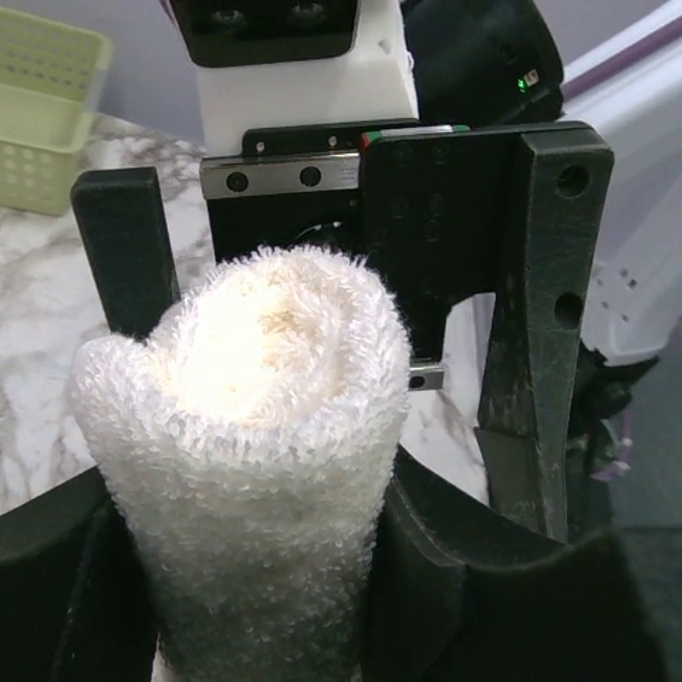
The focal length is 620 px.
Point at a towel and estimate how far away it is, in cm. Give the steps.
Pixel: (239, 412)
Edges: (98, 464), (391, 464)
Span in the image = 391 - 98 = 293 px
True span ~ 4.2 cm
Depth = focal length * true span / span in the image = 620 * 4.2 / 293 = 8.9 cm
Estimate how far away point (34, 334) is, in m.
0.497
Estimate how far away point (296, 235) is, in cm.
17.8
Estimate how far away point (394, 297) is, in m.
0.182
